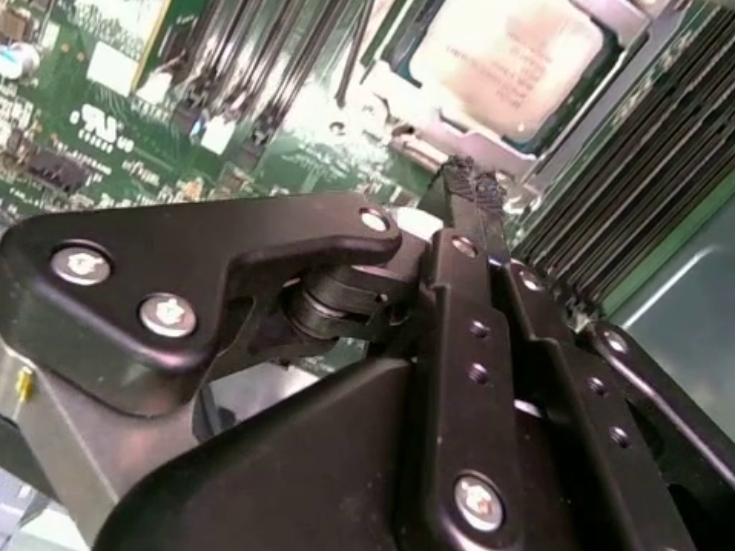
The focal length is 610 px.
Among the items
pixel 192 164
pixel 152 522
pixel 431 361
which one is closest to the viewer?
pixel 152 522

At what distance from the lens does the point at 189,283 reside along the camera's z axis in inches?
3.12

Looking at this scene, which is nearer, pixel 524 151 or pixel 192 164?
pixel 524 151

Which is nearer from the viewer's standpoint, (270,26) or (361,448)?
(361,448)

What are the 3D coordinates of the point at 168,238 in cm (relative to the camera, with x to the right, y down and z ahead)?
(-2.7, -0.5, 8.5)

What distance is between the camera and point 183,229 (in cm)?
8.8

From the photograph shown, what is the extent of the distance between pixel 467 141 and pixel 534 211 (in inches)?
1.36

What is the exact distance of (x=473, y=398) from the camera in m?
0.08

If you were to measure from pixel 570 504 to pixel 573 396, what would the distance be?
0.052ft

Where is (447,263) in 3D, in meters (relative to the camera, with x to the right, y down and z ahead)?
(0.015, -0.002, 0.111)

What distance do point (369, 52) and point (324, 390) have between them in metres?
0.12

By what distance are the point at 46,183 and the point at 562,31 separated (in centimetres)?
17.2

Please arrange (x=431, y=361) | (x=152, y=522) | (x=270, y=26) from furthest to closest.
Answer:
(x=270, y=26)
(x=431, y=361)
(x=152, y=522)

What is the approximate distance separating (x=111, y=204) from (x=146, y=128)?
3.3 cm

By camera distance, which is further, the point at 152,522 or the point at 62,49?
the point at 62,49

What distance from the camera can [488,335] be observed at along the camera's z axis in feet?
0.30

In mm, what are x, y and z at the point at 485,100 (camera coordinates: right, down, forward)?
(34, -50, 171)

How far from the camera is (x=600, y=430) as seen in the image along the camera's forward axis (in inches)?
3.21

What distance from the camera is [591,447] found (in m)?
0.08

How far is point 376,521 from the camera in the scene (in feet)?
0.21

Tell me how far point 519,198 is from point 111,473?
0.502ft

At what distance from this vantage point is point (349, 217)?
0.362 ft

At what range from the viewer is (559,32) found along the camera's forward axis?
159 mm
